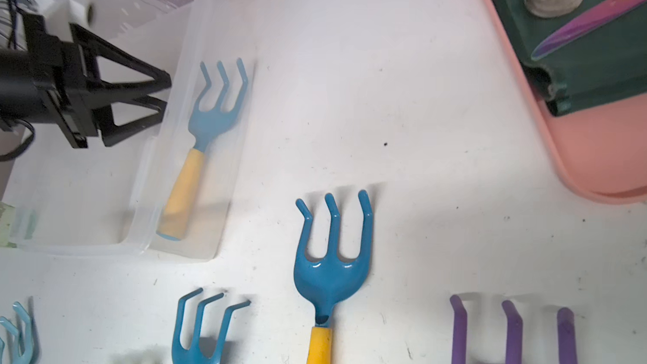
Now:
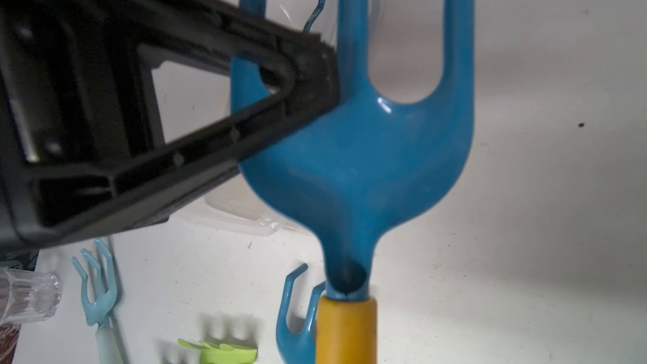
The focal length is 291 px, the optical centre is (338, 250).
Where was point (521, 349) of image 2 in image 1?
[363, 321]
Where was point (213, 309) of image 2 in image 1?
[123, 348]
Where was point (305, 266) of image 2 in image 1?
[200, 290]
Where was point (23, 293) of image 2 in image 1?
out of view
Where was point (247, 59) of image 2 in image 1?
moved
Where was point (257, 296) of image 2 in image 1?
[161, 325]
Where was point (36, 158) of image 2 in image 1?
out of view
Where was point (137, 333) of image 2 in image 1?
out of view
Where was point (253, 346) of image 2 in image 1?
out of view
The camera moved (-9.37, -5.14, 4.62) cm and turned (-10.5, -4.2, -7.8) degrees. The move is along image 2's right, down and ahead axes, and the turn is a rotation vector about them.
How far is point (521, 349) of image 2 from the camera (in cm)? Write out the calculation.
In image 1: (363, 321)
Lens distortion: small
Without the rotation = (363, 321) rotated by (10.5, 4.2, 7.8) degrees = (378, 271)
Shift in x = 378 - 521 = -143 px
Pixels from centre = 378 - 338 = 40 px
Depth = (focal length · move right - pixels from centre · move ahead) / shift = (291 · (-9.37) - 40 · 4.62) / (-143) = (-2726.67 - 184.8) / (-143) = -2911.47 / (-143) = 20.4 cm
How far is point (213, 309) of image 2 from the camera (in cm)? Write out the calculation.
In image 1: (123, 348)
Lens distortion: small, but non-square pixels can throw off triangulation
Depth ≈ 31.3 cm
